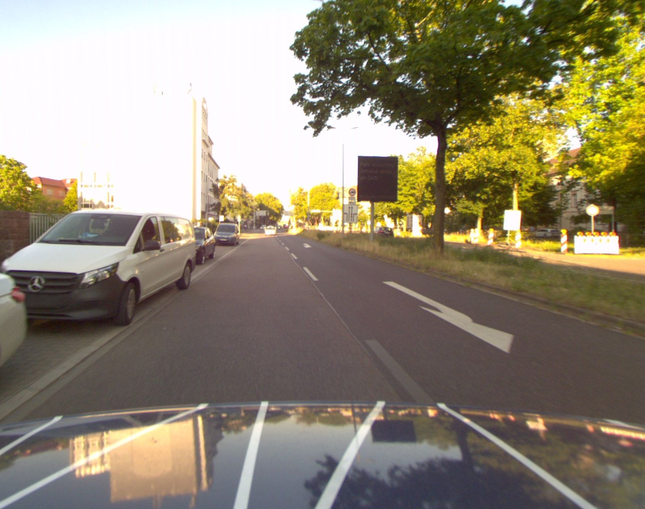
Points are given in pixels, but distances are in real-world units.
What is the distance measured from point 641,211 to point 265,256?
31.8 m

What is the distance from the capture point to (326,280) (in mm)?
10370

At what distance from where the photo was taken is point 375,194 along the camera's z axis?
20.9m

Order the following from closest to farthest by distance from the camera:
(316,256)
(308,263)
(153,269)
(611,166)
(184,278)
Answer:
(153,269) < (184,278) < (308,263) < (316,256) < (611,166)

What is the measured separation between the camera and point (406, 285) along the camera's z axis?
967cm

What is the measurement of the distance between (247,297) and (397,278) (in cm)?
484

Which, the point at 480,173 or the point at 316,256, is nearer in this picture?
the point at 316,256

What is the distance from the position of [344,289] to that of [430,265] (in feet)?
12.4

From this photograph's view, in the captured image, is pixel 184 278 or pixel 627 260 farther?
pixel 627 260

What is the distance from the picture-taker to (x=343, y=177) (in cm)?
2643

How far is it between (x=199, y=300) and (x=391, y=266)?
7.85m

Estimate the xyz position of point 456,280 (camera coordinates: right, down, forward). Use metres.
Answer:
(3.40, 0.64, 9.85)

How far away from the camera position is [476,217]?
47.7 m

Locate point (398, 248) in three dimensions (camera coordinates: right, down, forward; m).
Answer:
(3.26, -0.31, 16.42)

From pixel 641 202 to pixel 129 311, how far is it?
127 feet

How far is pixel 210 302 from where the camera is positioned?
24.1 ft

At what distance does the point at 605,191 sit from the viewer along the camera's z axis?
107 feet

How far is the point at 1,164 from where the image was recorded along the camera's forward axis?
160 ft

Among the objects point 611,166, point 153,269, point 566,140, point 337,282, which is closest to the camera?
point 153,269

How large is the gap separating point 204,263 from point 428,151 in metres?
72.3

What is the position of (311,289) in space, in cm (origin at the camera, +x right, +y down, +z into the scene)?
(-36, 89, 894)

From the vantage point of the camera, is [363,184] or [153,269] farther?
[363,184]

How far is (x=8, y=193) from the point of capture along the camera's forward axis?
4893 centimetres
